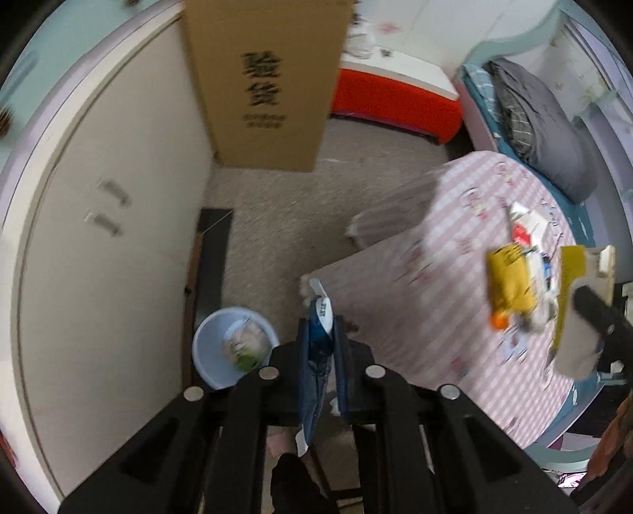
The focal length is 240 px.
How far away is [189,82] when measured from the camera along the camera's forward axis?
0.527 m

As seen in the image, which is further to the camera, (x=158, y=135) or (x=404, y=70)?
(x=404, y=70)

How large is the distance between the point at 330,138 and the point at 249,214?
58.0cm

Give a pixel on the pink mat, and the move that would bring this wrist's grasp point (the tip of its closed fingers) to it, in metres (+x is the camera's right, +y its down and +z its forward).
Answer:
(435, 297), offset (0.132, 0.002, 0.120)

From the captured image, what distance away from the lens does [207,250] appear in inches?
36.32

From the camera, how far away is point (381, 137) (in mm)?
1186

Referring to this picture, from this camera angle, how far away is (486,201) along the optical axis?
301 millimetres

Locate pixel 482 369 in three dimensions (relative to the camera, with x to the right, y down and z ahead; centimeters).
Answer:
(20.9, 13.4, 23.9)

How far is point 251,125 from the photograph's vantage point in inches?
30.04

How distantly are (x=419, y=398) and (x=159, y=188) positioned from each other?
726mm

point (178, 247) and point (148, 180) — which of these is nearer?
point (148, 180)

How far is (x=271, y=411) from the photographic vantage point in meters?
0.065

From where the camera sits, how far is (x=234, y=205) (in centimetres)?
98.2

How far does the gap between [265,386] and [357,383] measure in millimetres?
31

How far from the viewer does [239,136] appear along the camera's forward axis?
2.698 ft

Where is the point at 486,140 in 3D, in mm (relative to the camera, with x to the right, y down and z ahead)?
(817, -601, 859)

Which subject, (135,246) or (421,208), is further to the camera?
(135,246)

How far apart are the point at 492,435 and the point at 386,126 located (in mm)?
1493
